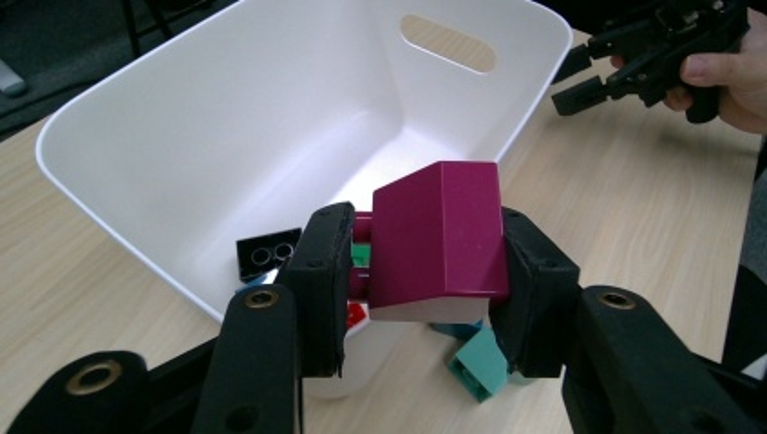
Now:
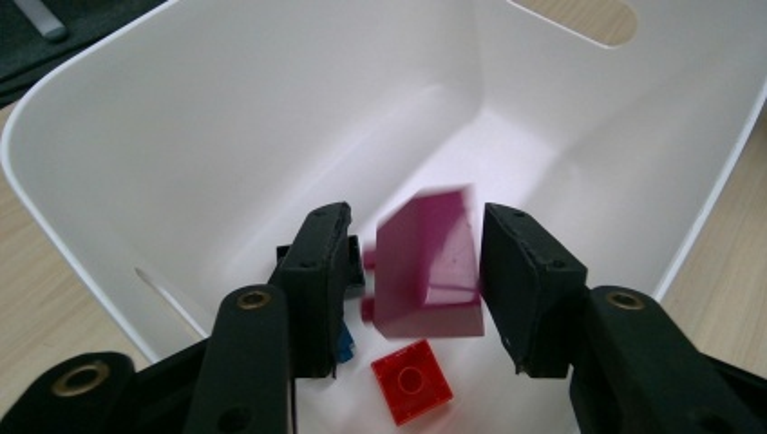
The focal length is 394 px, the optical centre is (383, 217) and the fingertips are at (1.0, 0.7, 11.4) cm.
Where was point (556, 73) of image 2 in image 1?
[451, 95]
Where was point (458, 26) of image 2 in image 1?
[376, 62]
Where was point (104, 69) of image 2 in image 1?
[103, 101]
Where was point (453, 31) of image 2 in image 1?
[373, 66]
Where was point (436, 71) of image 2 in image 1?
[365, 98]
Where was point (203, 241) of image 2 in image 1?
[177, 237]
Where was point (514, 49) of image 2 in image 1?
[419, 79]
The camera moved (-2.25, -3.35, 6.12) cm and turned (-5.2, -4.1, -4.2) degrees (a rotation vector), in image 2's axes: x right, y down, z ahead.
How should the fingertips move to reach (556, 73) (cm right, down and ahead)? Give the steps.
Match in image 1: (451, 95)
Lens distortion: small
Corrected for the turn = (451, 95) rotated by (5.2, 4.1, 4.2) degrees = (494, 59)
Disparity in x = 494 - 556 = -62 px
Pixels from centre = 494 - 383 = 111 px
Depth = (focal length * move right - pixels from centre * move ahead) / disparity = (394 * (-2.25) - 111 * 6.12) / (-62) = (-886.5 - 679.32) / (-62) = -1565.82 / (-62) = 25.3 cm
Right of the camera ≈ 11.2 cm
Down from the camera ≈ -9.3 cm
From the fingertips = (right, down, depth) - fingertips = (11.2, -9.3, 25.3) - (1.0, 0.7, 11.4) = (10.2, -10.0, 13.9) cm
Between the fingers? no
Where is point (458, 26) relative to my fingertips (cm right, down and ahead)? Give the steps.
Match in image 1: (376, 62)
Lens distortion: small
Corrected for the turn = (376, 62) rotated by (5.2, 4.1, 4.2) degrees = (418, 20)
Disparity in x = 418 - 458 = -40 px
Pixels from centre = 418 - 383 = 35 px
Depth = (focal length * move right - pixels from centre * move ahead) / disparity = (394 * (-2.25) - 35 * 6.12) / (-40) = (-886.5 - 214.2) / (-40) = -1100.7 / (-40) = 27.5 cm
Right of the camera = (x - centre x) * depth / focal length = (458 - 383) * 27.5 / 394 = 5.2 cm
Down from the camera = (y - centre y) * depth / focal length = (26 - 217) * 27.5 / 394 = -13.3 cm
From the fingertips = (right, down, depth) - fingertips = (5.2, -13.3, 27.5) - (1.0, 0.7, 11.4) = (4.2, -14.0, 16.1) cm
Between the fingers? no
